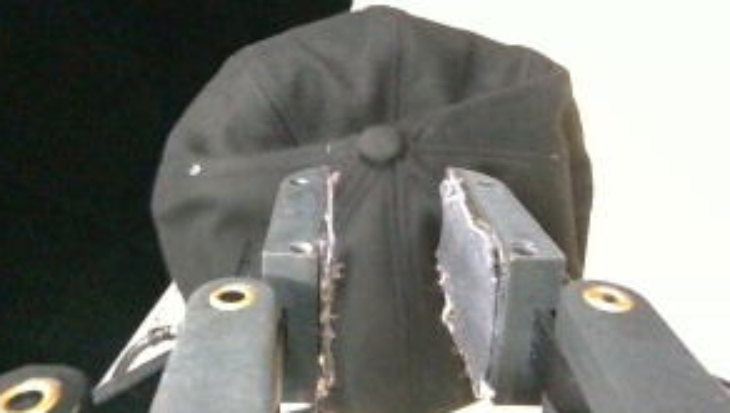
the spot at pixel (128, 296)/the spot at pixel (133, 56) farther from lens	The spot at pixel (128, 296).
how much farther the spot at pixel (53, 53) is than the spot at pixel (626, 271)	0.71 metres.
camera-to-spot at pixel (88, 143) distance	1.22 metres.
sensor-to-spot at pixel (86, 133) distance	1.20 metres.
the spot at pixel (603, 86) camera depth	0.47 metres.
